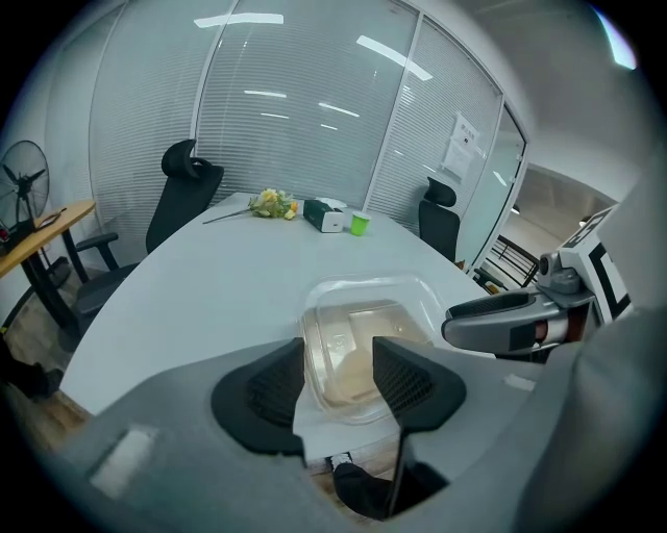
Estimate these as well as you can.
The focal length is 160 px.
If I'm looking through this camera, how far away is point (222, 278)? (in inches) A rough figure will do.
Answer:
10 inches
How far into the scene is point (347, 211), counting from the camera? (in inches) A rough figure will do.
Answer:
34 inches
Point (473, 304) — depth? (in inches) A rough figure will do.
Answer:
6 inches
